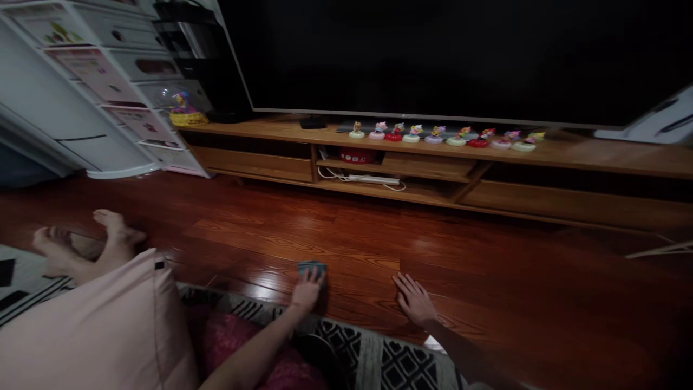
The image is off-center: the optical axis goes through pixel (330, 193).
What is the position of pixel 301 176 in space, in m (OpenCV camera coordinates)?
(-0.128, -0.100, 0.739)

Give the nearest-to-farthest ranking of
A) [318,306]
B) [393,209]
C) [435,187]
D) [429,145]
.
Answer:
[318,306] < [429,145] < [435,187] < [393,209]

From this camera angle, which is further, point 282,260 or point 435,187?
point 435,187

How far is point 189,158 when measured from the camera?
97.7 cm

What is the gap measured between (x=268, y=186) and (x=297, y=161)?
1.329 feet

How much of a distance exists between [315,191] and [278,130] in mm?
455

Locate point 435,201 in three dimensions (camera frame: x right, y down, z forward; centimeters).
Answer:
(42.9, 4.0, 70.3)

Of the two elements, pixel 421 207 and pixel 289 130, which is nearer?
pixel 289 130

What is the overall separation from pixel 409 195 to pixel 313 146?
0.469m

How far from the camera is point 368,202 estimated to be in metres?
0.912

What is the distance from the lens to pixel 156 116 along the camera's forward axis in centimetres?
77.0

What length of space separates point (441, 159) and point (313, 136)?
1.531 ft

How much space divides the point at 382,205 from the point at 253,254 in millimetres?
657

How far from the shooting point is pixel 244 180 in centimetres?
105.1

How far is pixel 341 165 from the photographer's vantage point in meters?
0.689

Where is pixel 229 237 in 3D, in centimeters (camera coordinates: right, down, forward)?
(-43.7, 24.6, 72.6)

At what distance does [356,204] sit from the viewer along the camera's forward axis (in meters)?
0.902

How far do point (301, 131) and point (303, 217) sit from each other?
1.636ft

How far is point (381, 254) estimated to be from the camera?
66.7 cm

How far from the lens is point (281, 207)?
87.7 cm

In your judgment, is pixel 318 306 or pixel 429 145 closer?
pixel 318 306

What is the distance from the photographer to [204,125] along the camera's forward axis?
0.698 meters

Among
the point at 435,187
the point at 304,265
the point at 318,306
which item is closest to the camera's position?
the point at 318,306
